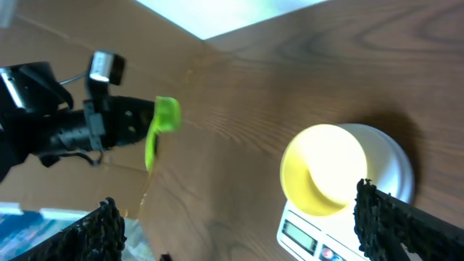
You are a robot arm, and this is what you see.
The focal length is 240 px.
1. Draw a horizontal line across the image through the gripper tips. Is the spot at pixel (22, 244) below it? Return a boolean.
True.
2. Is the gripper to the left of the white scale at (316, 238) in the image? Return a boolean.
True
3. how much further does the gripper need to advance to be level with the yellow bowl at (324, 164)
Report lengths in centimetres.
It's 21.6 cm.
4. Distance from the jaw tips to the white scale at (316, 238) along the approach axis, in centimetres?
17.2 cm from the fingertips.
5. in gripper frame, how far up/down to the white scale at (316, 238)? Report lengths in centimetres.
The gripper's vertical error to the white scale at (316, 238), expressed in its own frame, is 21.4 cm down.
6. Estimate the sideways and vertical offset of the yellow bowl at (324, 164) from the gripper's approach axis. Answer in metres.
It's 0.135 m to the right and 0.115 m down in the gripper's frame.
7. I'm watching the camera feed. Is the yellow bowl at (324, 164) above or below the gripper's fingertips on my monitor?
The yellow bowl at (324, 164) appears above the gripper's fingertips in the camera image.
